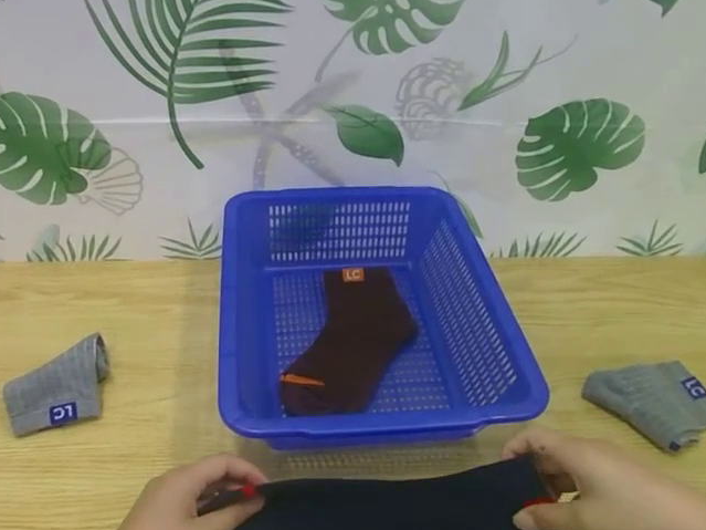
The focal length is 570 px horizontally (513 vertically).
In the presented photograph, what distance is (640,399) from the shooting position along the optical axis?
0.569 meters

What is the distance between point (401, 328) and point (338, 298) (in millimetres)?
81

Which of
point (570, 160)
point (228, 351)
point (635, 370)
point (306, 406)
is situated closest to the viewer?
point (228, 351)

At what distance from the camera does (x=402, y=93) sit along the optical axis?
60.3 cm

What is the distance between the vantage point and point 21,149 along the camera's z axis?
0.587 meters

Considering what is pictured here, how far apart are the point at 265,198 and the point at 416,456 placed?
0.355 metres

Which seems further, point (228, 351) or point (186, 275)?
point (186, 275)

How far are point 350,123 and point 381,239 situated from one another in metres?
0.166

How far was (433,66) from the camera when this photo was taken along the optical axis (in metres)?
0.584

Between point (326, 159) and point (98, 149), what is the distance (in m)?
0.245

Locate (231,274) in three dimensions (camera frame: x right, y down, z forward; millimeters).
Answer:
(-121, 10, 563)

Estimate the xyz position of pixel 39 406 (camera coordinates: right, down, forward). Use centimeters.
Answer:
(-29.3, 14.5, 51.4)

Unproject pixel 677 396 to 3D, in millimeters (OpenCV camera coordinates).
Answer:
(323, 146, 582)

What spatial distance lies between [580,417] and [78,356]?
500mm

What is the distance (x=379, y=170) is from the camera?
0.674m

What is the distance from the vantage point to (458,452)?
52.2cm

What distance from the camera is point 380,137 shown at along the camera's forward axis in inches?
25.24

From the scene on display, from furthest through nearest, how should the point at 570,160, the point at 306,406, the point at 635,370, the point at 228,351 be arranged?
the point at 570,160
the point at 635,370
the point at 306,406
the point at 228,351

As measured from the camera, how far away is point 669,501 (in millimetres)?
313

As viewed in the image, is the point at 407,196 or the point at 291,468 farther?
the point at 407,196

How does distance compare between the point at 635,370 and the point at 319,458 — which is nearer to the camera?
the point at 319,458

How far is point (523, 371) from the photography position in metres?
0.485

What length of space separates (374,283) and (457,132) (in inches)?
8.28
